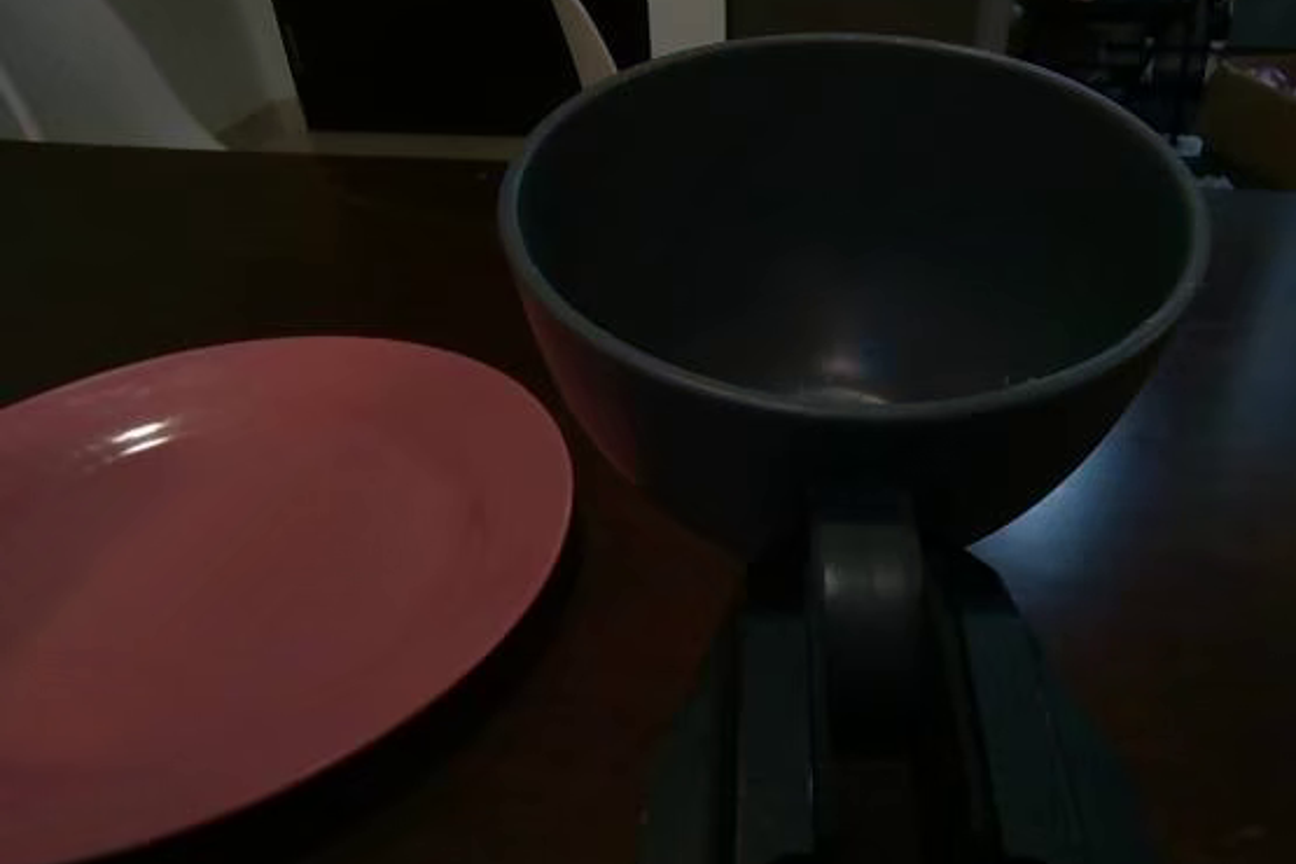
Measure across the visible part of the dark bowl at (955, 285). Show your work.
Physical span ~ 7.7 cm
Edge pixels: (524, 299), (1198, 278)
Apparent span = sqrt((1198 - 524)**2 + (299 - 278)**2) = 674 px
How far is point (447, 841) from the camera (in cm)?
17.8
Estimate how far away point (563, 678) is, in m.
0.210
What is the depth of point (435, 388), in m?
0.295
